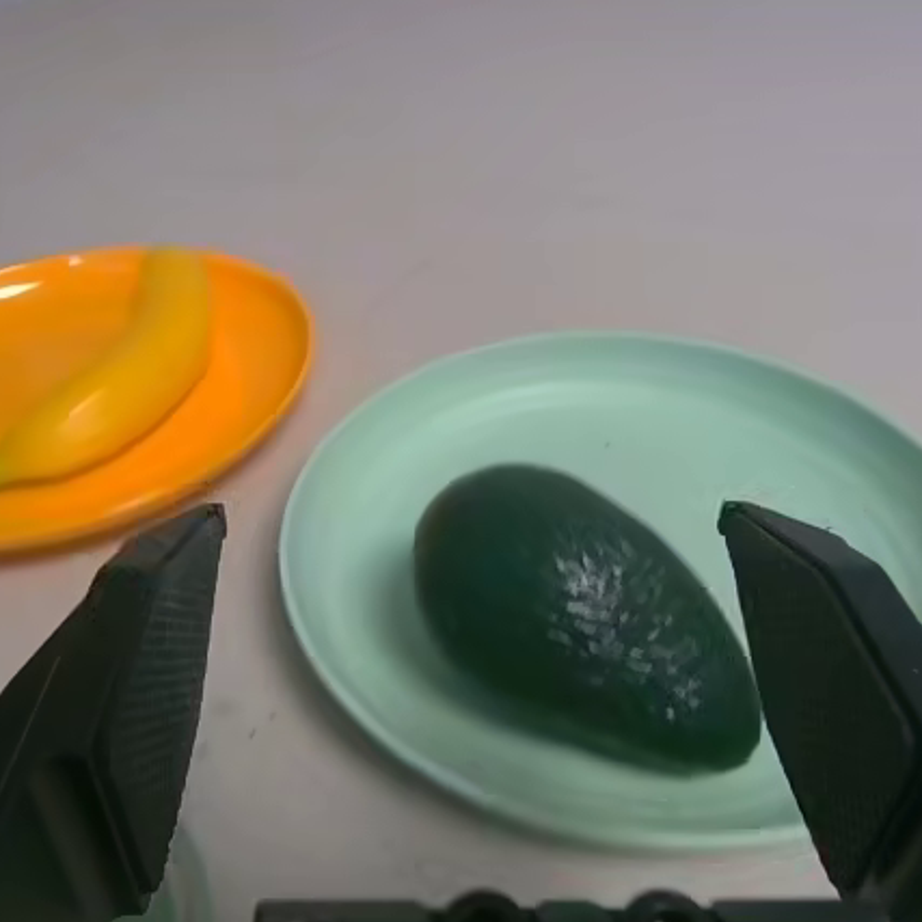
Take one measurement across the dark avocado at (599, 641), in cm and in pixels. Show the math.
Real size ≈ 8.2 cm
Opposite edges: (437, 495), (737, 765)
Apparent size = √((737 - 437)² + (765 - 495)²) = 404 px
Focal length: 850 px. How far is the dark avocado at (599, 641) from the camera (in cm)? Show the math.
Distance from the camera = focal length × real size / apparent size = 850 × 8.2 / 404 = 17.3 cm
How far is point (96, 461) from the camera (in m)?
0.279
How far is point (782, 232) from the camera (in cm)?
37.7
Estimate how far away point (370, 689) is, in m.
0.202
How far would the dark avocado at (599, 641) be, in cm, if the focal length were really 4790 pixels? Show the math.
Distance from the camera = focal length × real size / apparent size = 4790 × 8.2 / 404 = 97.2 cm
